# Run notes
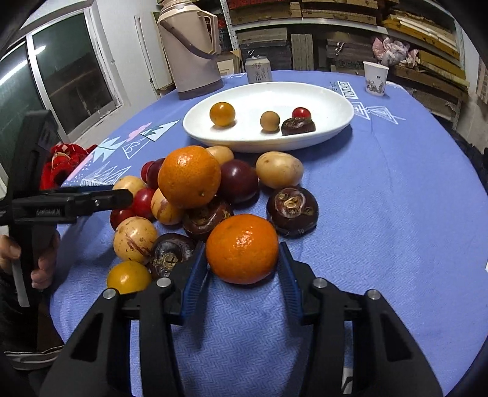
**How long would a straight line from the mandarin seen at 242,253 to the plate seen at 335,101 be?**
Approximately 28.6 cm.

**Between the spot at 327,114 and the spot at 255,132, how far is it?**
Approximately 12.3 cm.

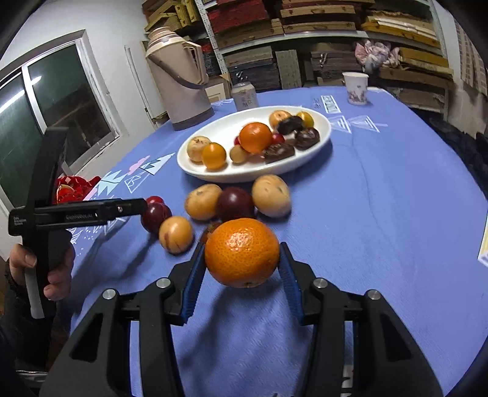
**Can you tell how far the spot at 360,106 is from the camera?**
Approximately 36.5 cm.

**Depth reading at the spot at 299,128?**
Approximately 25.3 cm.

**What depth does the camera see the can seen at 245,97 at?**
Approximately 44.1 cm.

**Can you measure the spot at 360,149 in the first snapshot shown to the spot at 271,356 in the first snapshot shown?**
Approximately 22.8 cm.

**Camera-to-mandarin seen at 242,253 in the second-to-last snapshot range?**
Approximately 9.8 cm.

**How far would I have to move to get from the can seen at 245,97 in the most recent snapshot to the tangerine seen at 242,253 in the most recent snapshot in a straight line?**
Approximately 45.6 cm.

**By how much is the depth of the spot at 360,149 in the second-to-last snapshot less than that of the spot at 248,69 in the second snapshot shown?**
102.6 cm.

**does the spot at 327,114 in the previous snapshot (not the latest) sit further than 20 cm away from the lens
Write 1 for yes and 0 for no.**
1

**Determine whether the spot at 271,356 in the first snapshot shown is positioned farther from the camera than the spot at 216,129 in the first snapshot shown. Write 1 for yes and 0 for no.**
0

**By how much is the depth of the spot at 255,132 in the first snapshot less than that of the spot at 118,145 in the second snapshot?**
99.0 cm.

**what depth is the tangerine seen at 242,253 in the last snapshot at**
Approximately 9.9 cm.

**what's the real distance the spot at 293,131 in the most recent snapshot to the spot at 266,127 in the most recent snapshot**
Approximately 5.4 cm.

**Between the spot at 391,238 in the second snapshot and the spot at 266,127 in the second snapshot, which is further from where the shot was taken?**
The spot at 266,127 in the second snapshot.

